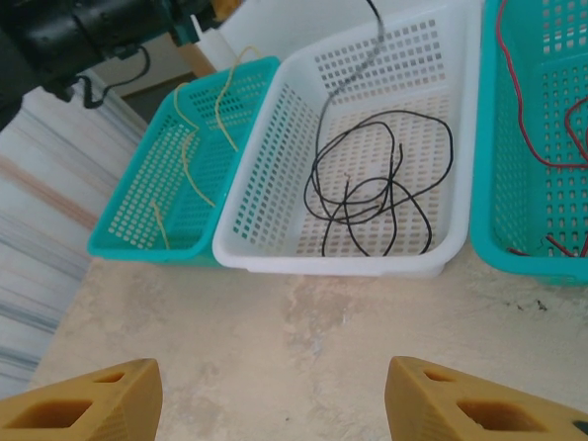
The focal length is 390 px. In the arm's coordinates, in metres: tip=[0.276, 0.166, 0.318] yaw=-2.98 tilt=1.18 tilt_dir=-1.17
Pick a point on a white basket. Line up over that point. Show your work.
White basket: pixel (342, 259)
Spot straight below the gripper: below the image
Error right in the image ≈ -0.045 m
Error up in the image ≈ 0.161 m
Image right, in the arm's axes = (cos(yaw), sin(yaw)) = (cos(-2.98), sin(-2.98)) = (-0.987, -0.161)
Image up, in the arm's axes = (-sin(yaw), cos(yaw)) = (0.161, -0.987)
Move = error right × image right + error up × image up = -0.045 × (-0.987, -0.161) + 0.161 × (0.161, -0.987) = (0.070, -0.152) m
Goal = tip + move = (0.276, 0.166) + (0.070, -0.152) = (0.346, 0.014) m
Distance to move = √(0.070² + (-0.152)²) = 0.167 m
Lined up already (within 0.02 m)? 0.167 ≥ 0.02, so no
